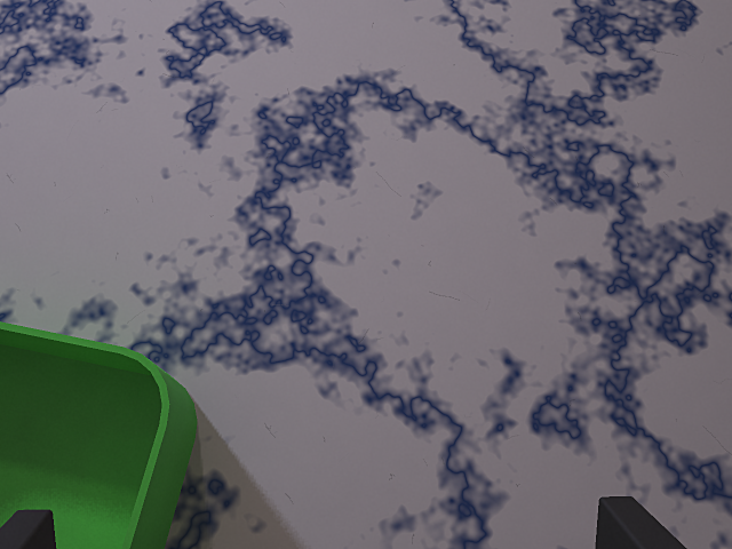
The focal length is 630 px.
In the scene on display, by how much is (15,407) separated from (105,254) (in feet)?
0.247

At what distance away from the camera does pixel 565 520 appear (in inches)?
9.82

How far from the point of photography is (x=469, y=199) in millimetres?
299

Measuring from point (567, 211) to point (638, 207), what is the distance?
0.107 ft

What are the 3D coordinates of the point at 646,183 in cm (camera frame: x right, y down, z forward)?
(13.1, -4.3, 30.3)

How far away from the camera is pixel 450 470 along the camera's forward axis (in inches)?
10.05

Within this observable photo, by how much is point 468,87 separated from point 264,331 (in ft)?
0.522

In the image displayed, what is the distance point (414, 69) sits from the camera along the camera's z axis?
32.5 centimetres

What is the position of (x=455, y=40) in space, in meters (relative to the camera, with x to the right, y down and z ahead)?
(0.046, -0.122, 0.332)

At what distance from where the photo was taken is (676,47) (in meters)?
0.332

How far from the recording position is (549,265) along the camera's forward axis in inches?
11.32

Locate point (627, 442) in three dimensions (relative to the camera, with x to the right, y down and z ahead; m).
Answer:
(0.105, 0.068, 0.261)

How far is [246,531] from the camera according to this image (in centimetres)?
24.6

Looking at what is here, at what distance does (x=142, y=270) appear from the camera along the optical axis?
0.930ft

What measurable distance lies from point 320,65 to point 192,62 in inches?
2.62

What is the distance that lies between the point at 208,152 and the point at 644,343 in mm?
216

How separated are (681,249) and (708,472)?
0.316 feet

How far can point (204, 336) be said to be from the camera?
0.273m
